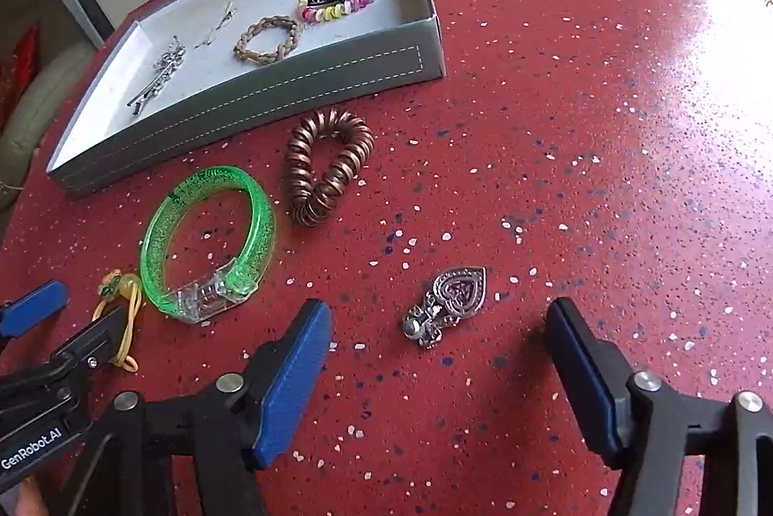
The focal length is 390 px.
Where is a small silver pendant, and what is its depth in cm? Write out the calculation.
Position in the image: (455, 298)
Edge pixels: (404, 334), (485, 272)
Size in pixels = sqrt((485 - 404)^2 + (334 - 272)^2) = 102 px
True size ≈ 3.5 cm
Distance from the camera = focal length * true size / size in pixels = 390 * 3.5 / 102 = 13.4 cm
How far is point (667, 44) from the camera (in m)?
0.190
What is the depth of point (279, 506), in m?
0.099
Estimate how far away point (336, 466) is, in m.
0.107
